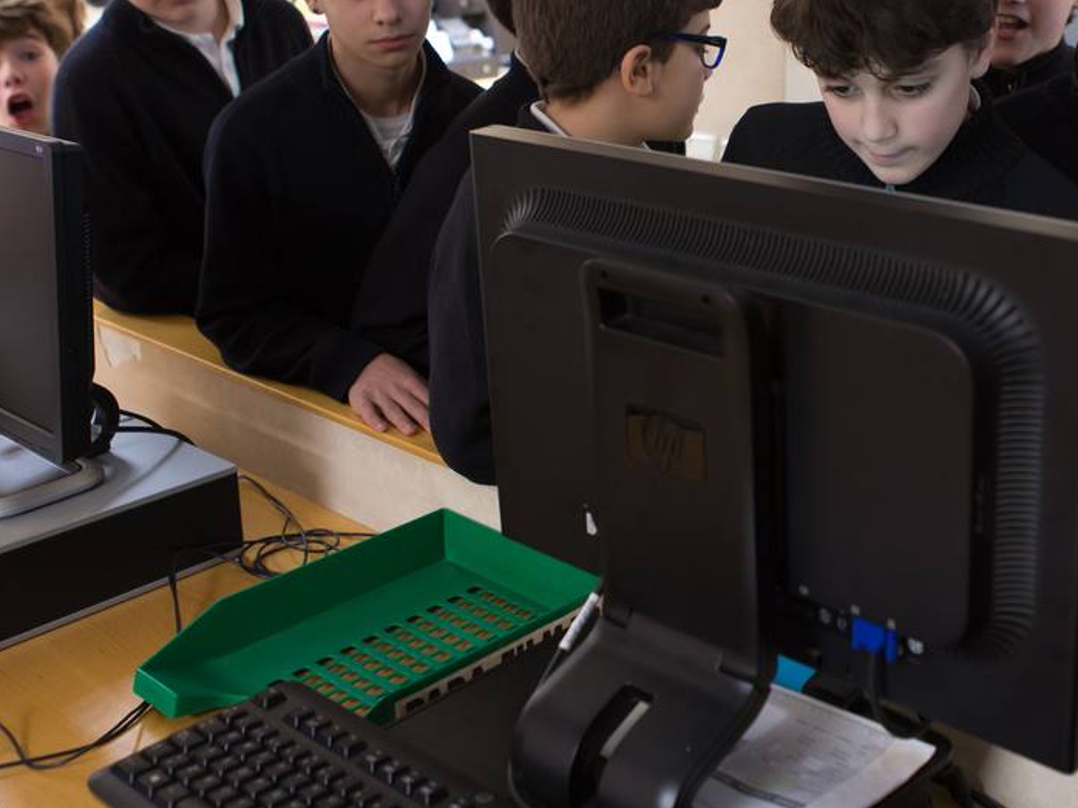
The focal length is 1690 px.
Prompt: What distance is there between the computer monitor near column 789, row 454 and the green plastic tray near column 371, row 621? [m] A rough figure will do. Answer in a sentence.
Response: My estimate is 0.5 meters.

Prompt: What's the depth to the green plastic tray? [m] A rough figure will do. Tell me briefly.
Response: Looks like 1.4 meters.

Prompt: Is the boy wearing eyeglasses near column 590, row 90 less than 2 meters away from where the picture was taken? Write 1 for yes and 0 for no.
Response: 1

Prompt: Is it pixel column 64, row 620 or pixel column 754, row 512 that's closer to the camera? Tell me briefly.
Response: Going with pixel column 754, row 512.

Prompt: Could you tell me how far apart pixel column 962, row 383 and the boy wearing eyeglasses near column 590, row 90 really are? [m] A rough figure will do. Answer in a sentence.
Response: I'd say 0.7 meters.

Prompt: How do pixel column 13, row 674 and the computer monitor near column 789, row 454 compare, which is closer to the camera? Tell me briefly.
Response: the computer monitor near column 789, row 454

